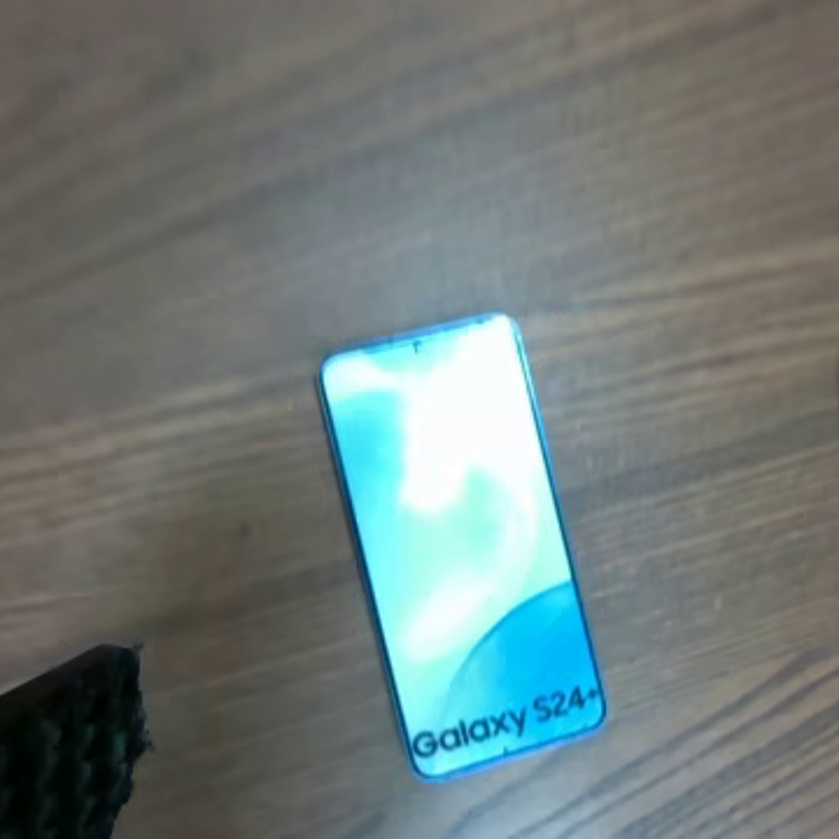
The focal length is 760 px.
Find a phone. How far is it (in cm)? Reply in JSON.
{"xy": [425, 392], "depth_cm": 27.8}
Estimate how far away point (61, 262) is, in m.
0.263
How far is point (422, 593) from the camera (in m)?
0.273
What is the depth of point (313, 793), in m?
0.270
